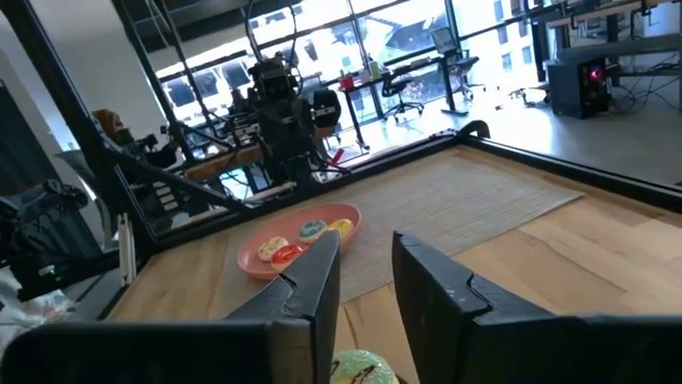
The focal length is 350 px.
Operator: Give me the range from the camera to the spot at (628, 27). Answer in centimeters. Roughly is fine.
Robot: 314
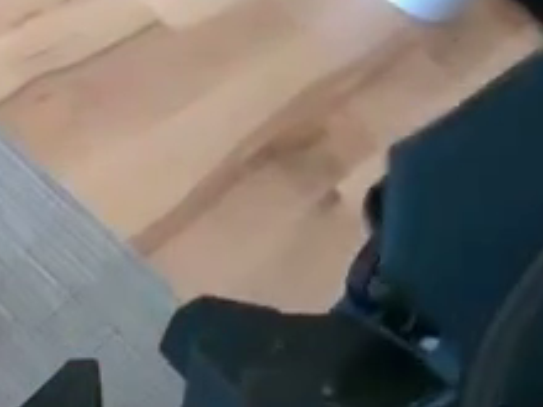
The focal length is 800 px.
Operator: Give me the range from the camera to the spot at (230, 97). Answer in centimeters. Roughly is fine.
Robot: 49
